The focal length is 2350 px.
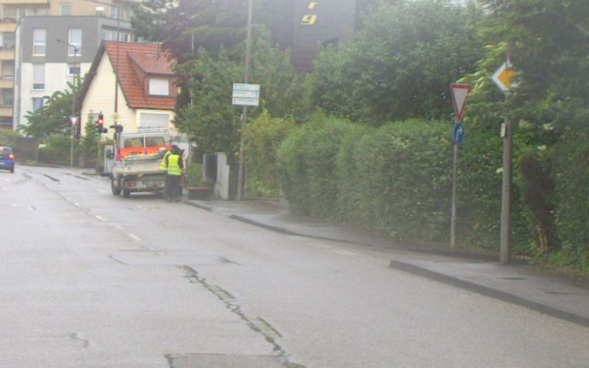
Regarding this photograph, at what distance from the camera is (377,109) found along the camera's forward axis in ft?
187

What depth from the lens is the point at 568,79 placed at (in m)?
32.7

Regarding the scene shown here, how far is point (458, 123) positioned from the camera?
152ft

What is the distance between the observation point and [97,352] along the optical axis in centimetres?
1906

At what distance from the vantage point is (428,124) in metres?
46.9

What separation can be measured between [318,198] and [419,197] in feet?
37.3

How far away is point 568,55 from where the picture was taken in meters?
32.0

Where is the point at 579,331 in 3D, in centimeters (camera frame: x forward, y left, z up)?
(2217, -266, -138)

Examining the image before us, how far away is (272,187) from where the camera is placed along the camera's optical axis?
71.2 meters

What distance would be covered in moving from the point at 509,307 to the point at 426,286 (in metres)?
4.26

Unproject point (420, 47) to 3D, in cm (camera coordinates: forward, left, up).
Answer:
(4867, -259, 279)

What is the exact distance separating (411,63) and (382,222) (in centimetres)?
361

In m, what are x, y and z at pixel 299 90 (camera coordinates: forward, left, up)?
(77.89, -0.18, 3.05)

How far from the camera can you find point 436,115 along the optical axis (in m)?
49.6

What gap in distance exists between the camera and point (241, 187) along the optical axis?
3000 inches
